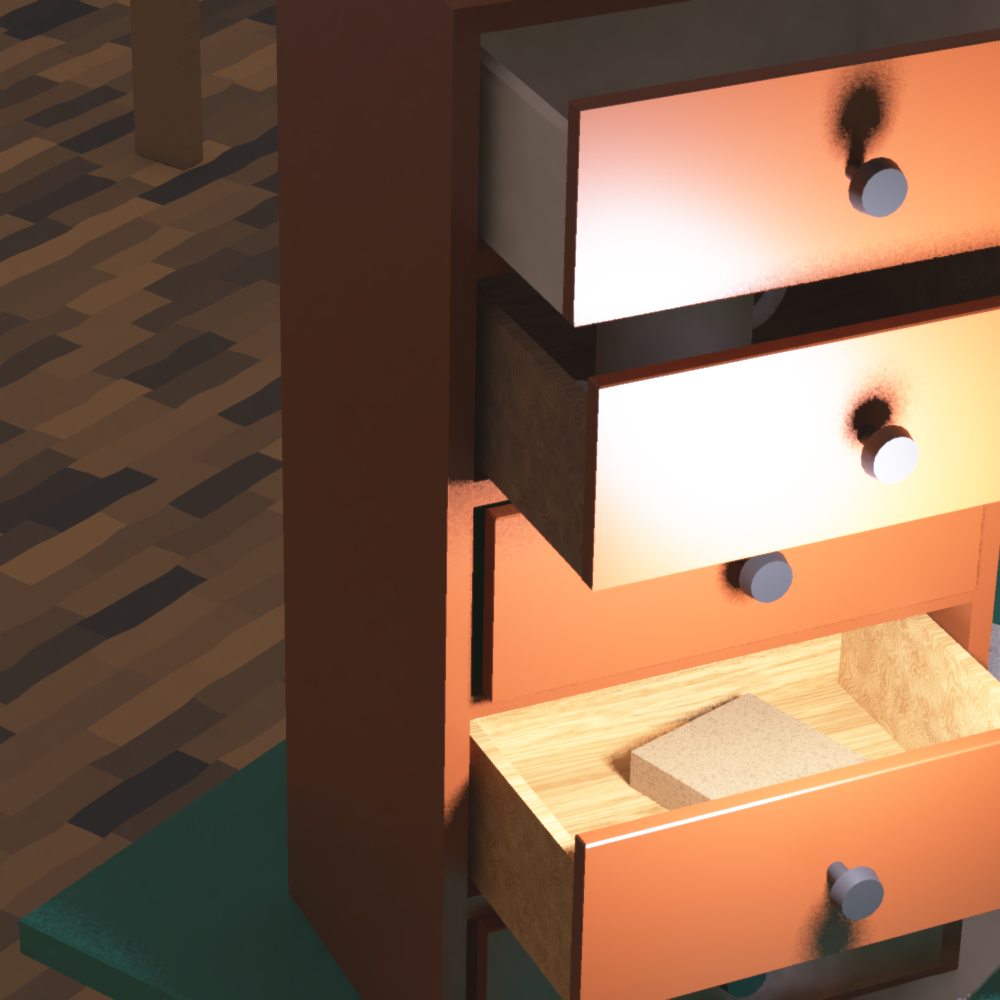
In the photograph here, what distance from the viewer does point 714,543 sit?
1.685m

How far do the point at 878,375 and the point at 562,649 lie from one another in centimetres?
23.8

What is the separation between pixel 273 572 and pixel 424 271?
7.120 feet

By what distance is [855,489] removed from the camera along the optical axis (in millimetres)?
1706

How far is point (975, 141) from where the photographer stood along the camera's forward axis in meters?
1.677

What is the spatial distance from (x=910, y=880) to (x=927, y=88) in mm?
426

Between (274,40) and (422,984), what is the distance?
3.390 m

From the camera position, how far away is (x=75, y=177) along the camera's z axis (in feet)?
15.608

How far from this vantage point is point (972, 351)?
1698 millimetres

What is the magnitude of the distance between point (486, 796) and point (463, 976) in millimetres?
113

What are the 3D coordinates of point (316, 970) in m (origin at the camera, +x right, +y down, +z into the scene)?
(-0.104, 0.267, 2.055)

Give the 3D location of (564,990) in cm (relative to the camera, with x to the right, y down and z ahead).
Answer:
(3.2, 24.4, 180.2)

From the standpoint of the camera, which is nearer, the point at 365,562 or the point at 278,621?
the point at 365,562

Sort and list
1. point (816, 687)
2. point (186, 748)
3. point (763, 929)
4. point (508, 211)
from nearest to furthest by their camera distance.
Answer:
point (508, 211)
point (763, 929)
point (816, 687)
point (186, 748)

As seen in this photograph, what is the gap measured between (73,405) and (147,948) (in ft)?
7.161

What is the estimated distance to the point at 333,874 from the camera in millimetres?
2032

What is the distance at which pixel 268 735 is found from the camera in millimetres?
3601

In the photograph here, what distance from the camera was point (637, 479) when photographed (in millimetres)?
1648

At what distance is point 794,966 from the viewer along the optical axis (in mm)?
1988

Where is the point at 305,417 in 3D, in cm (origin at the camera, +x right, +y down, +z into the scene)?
(-10.4, -4.4, 192.5)

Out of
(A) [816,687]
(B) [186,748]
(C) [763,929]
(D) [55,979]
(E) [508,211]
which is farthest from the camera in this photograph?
(B) [186,748]

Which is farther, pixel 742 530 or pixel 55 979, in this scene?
pixel 55 979
